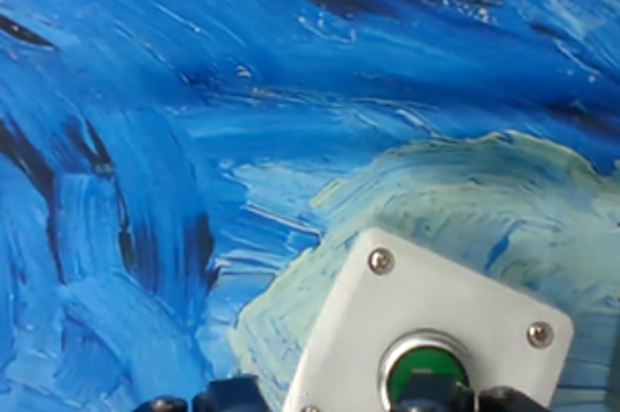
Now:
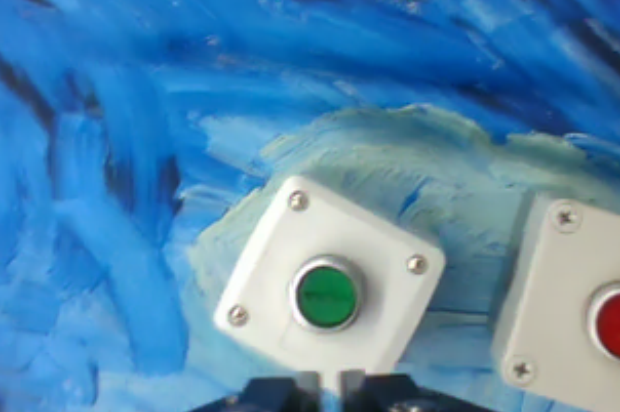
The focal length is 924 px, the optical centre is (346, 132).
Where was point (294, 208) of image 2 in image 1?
[376, 271]
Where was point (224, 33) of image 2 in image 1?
[259, 62]
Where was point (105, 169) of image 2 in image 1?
[121, 238]
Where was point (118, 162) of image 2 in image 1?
[136, 229]
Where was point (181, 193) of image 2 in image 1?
[216, 261]
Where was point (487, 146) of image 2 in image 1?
[590, 177]
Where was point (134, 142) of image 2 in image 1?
[155, 202]
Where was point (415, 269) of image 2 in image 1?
[538, 341]
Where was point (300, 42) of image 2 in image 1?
[351, 66]
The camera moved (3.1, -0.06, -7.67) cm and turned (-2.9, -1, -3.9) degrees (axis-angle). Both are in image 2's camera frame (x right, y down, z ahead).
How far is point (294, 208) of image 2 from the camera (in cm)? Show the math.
Match in image 1: (376, 271)
Lens distortion: small
Without the rotation = (376, 271) rotated by (2.9, 1, 3.9) degrees = (384, 226)
Parallax in x = 384 - 294 = 90 px
Pixels from centre = 384 - 346 = 38 px
Depth = (focal length * move right - pixels from centre * move ahead) / parallax = (924 * 3.1 - 38 * (-7.67)) / 90 = (2864.4 - (-291.46)) / 90 = 3155.86 / 90 = 35.1 cm
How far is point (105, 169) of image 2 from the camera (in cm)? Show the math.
Match in image 1: (121, 238)
Lens distortion: small
Without the rotation = (121, 238) rotated by (2.9, 1, 3.9) degrees = (134, 176)
Parallax in x = 134 - 105 = 29 px
Pixels from centre = 134 - 346 = -212 px
Depth = (focal length * move right - pixels from centre * move ahead) / parallax = (924 * 3.1 - (-212) * (-7.67)) / 29 = (2864.4 - 1626.04) / 29 = 1238.36 / 29 = 42.7 cm
